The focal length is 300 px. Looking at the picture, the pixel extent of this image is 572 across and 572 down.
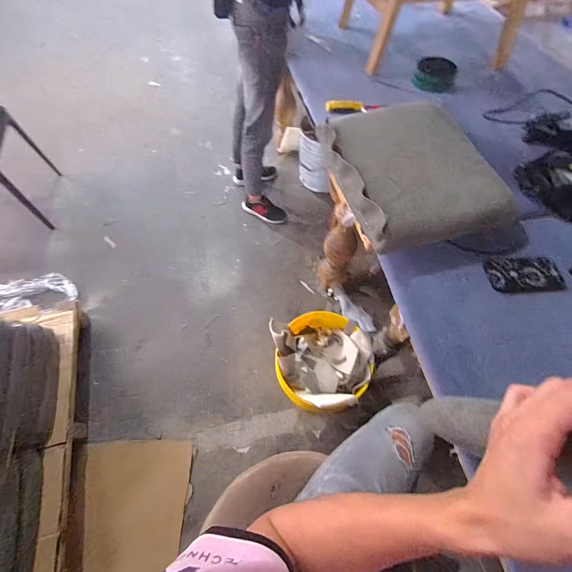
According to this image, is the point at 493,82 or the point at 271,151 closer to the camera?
the point at 493,82

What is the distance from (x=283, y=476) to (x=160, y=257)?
1.261 meters

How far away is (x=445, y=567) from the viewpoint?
2.030ft

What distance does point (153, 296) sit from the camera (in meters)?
1.454

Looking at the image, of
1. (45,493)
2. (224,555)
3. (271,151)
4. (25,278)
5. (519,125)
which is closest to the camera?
(224,555)

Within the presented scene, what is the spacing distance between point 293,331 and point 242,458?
57.0cm

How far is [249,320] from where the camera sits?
1384 mm

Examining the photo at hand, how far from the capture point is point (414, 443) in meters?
0.616

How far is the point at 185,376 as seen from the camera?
1.305 m

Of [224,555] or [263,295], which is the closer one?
[224,555]

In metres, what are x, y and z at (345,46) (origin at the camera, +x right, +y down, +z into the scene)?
(0.240, -0.959, 1.190)

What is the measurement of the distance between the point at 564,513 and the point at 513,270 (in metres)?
0.614

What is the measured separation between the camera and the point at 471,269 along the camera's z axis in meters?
0.673

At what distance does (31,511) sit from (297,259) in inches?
55.95

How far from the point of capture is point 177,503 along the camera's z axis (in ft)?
3.677

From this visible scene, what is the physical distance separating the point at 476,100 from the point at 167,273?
1494 mm

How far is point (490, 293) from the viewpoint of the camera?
25.82 inches

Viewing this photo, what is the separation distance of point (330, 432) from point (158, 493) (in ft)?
2.285

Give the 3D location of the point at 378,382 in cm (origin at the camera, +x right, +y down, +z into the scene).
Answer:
(37.2, 38.9, 119.7)

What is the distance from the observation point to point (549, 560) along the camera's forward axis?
7.36 inches

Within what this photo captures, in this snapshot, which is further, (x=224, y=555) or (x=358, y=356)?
(x=358, y=356)

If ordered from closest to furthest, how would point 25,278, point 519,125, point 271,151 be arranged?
point 519,125 → point 25,278 → point 271,151

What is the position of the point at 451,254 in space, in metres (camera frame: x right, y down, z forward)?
(0.376, -0.072, 0.676)
